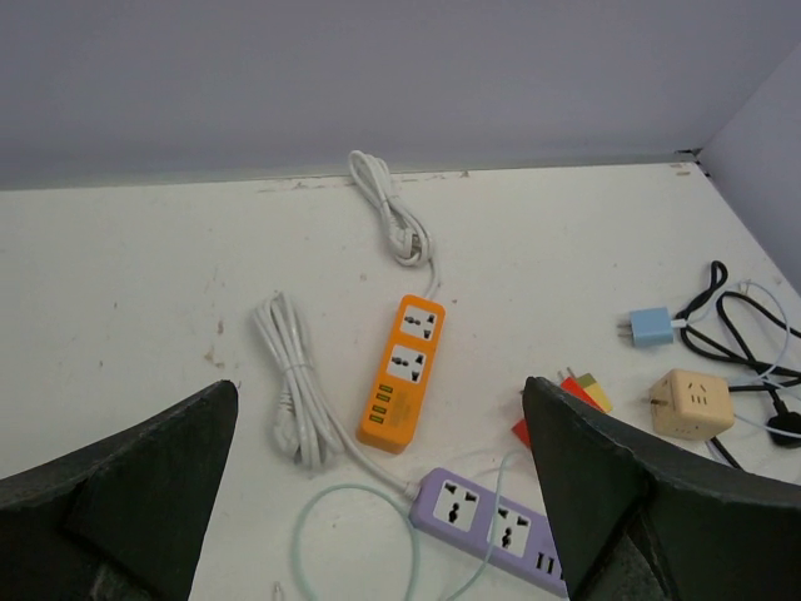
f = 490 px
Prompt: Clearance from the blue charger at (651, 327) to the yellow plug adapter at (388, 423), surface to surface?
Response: about 23 centimeters

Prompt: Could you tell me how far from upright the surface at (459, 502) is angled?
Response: about 89°

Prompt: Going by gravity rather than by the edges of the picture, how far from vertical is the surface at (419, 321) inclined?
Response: about 88°

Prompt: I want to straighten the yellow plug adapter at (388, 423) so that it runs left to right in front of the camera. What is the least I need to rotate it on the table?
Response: about 74°

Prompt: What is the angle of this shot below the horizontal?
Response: about 55°

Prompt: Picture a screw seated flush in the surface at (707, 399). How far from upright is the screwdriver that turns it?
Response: about 7°

